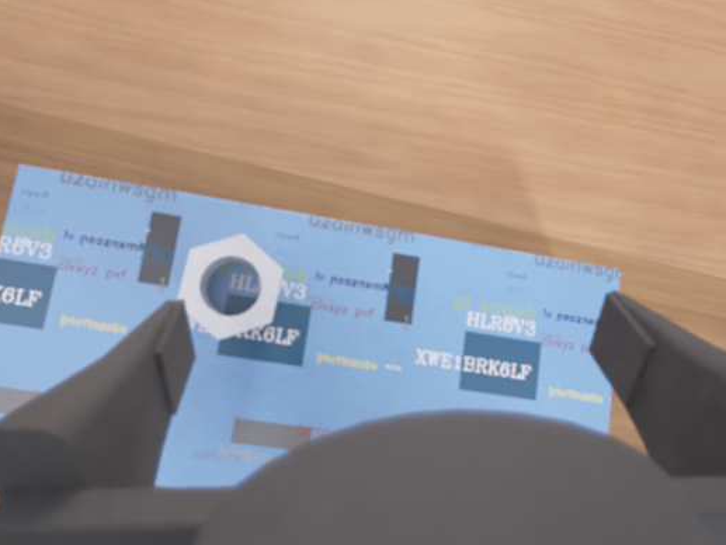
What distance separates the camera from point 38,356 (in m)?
0.175

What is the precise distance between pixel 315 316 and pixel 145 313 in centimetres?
6.2

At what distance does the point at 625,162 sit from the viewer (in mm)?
271

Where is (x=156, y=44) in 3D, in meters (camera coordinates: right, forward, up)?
(-0.098, 0.238, 0.109)

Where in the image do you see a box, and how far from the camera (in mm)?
(320, 344), 191 mm

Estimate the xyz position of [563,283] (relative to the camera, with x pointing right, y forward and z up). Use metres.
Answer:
(0.082, 0.210, -0.004)

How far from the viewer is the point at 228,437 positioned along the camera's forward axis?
182 millimetres

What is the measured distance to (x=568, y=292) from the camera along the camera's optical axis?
0.210 meters

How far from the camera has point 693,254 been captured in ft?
0.891

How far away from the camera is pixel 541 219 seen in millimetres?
260

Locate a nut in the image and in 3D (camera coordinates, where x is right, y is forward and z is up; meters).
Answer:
(205, 268), at (-0.054, 0.171, 0.001)

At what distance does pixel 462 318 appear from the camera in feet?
0.660

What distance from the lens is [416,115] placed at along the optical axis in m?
0.255
